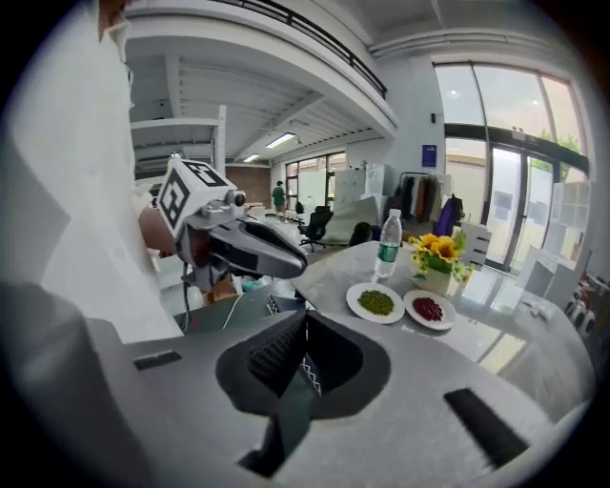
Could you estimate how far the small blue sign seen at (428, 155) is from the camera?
218 cm
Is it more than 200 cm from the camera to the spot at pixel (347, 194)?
Yes
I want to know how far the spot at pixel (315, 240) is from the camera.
320 cm
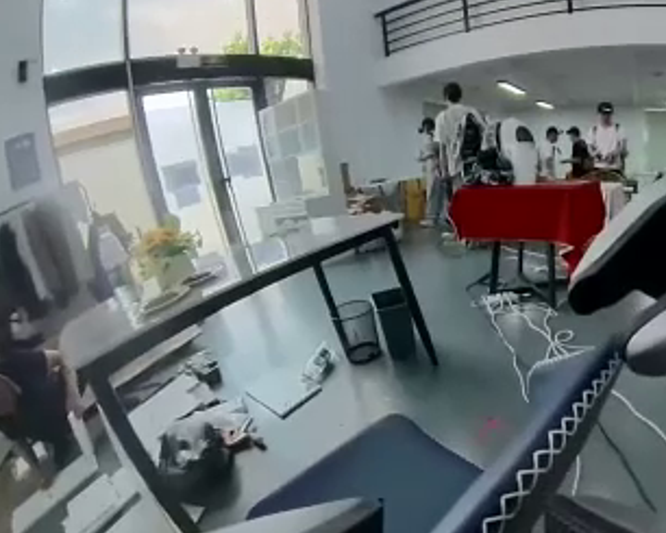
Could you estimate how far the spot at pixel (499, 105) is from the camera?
612 cm
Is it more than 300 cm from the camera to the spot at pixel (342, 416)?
No
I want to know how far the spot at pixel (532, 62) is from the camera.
410 cm
